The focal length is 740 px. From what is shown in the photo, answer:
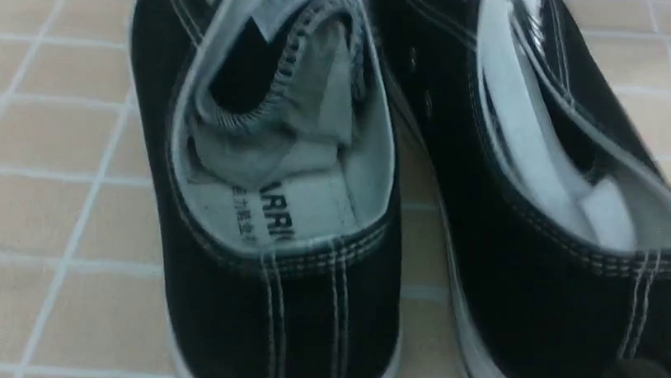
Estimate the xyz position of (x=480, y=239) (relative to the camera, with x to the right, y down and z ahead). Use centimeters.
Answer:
(4.1, 1.4, 20.8)

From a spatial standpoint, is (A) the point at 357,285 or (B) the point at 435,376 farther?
(B) the point at 435,376

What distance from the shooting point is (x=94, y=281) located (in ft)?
0.83

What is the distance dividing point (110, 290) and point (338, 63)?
108 mm

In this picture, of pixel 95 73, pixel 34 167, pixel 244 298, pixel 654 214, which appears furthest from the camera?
pixel 95 73

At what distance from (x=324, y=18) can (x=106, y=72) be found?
14.9 centimetres

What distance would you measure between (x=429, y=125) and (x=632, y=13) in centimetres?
18.8

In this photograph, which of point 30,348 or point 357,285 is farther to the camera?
point 30,348

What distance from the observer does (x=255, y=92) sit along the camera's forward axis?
226 mm

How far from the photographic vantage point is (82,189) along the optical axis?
28.2 cm

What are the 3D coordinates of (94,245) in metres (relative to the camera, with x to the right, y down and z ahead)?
(-0.084, 0.020, 0.264)

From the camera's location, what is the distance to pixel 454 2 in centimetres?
24.6

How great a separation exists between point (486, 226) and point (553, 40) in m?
0.08

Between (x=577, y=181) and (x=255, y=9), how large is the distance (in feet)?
0.35

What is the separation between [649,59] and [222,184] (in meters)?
0.22

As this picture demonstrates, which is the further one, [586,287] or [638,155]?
[638,155]

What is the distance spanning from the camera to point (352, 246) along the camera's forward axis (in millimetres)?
164

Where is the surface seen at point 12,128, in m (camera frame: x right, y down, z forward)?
(-0.127, -0.024, 0.303)

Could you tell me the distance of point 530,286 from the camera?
188 mm

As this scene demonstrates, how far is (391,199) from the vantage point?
0.616 feet

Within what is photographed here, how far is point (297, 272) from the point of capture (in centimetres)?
16.2

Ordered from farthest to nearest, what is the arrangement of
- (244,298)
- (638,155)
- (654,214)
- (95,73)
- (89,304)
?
(95,73) > (89,304) > (638,155) > (654,214) > (244,298)

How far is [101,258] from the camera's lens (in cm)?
26.0
